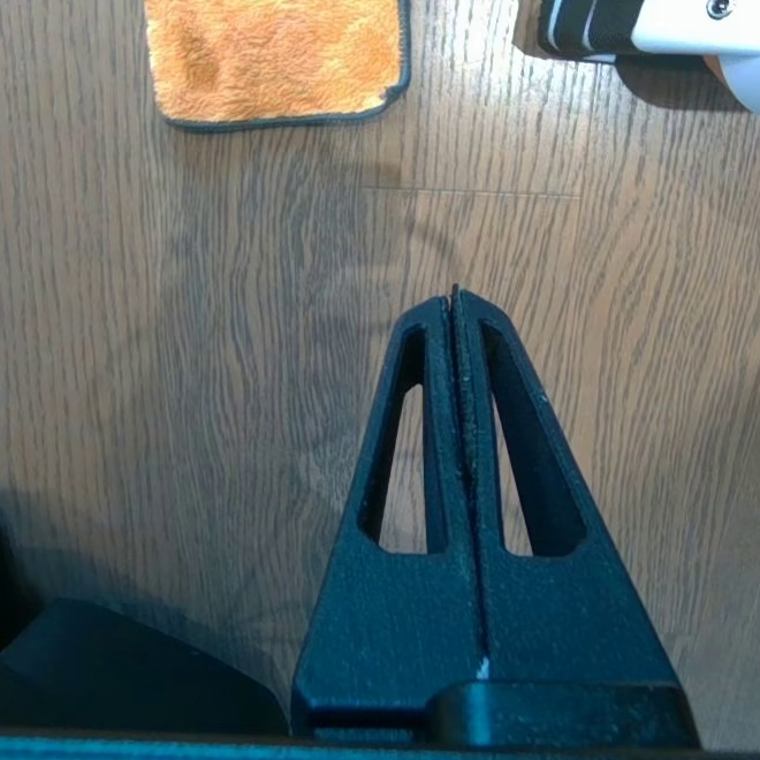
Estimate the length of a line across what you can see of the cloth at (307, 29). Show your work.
Real span: about 14.2 cm
Edge pixels: (146, 31), (407, 28)
Span in pixels = sqrt((407 - 146)^2 + (31 - 28)^2) = 261 px
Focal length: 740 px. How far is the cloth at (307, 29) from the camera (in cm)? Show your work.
Depth = focal length * real span / span in pixels = 740 * 14.2 / 261 = 40.3 cm
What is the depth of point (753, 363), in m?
0.462
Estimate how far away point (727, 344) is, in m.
0.457
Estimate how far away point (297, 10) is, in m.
0.390
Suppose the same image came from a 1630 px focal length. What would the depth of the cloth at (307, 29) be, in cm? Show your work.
Depth = focal length * real span / span in pixels = 1630 * 14.2 / 261 = 88.7 cm
